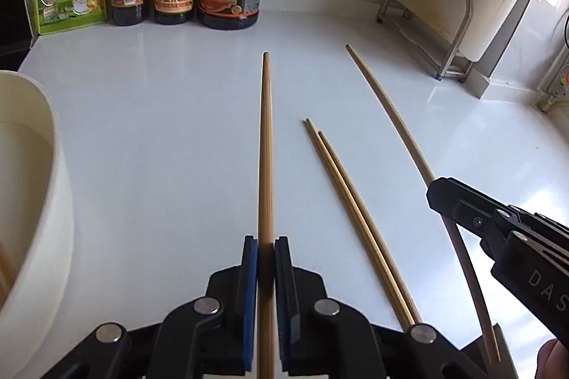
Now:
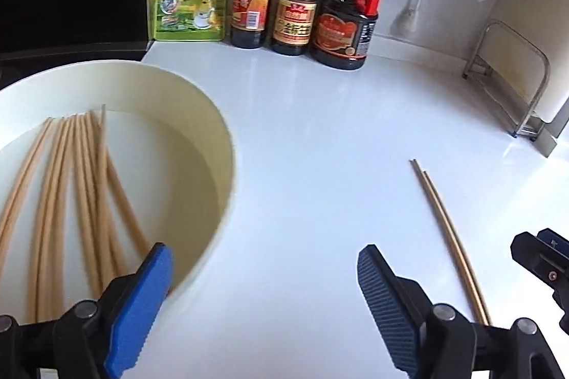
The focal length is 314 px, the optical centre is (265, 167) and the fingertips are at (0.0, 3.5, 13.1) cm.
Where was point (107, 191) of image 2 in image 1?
out of view
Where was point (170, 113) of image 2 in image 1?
[27, 117]
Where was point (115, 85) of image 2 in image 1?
out of view
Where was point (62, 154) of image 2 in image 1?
out of view
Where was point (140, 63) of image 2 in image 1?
out of view
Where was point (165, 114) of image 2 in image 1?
[23, 118]
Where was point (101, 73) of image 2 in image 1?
out of view
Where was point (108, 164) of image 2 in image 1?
out of view
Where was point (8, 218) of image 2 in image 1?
out of view
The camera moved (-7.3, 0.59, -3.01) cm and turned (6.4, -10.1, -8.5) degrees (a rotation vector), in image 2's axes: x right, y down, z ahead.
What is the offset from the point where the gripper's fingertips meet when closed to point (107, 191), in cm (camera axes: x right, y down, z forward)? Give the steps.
In image 1: out of view, so can't triangulate
Estimated depth ~ 23.6 cm
Right of the camera ~ -13.0 cm
Down from the camera ~ 2.0 cm
From the fingertips = (right, down, depth) - fingertips = (-13.0, 2.0, 23.6) - (0.0, 3.5, 13.1) = (-13.0, -1.5, 10.5) cm
Is that point where the fingertips would close? no
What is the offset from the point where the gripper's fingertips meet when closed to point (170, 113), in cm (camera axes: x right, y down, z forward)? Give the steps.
In image 1: (27, 117)
Lens distortion: too large to triangulate
Estimated depth ~ 29.4 cm
Right of the camera ~ -9.2 cm
Down from the camera ~ -5.2 cm
From the fingertips = (right, down, depth) - fingertips = (-9.2, -5.2, 29.4) - (0.0, 3.5, 13.1) = (-9.2, -8.7, 16.3) cm
Is that point where the fingertips would close? no
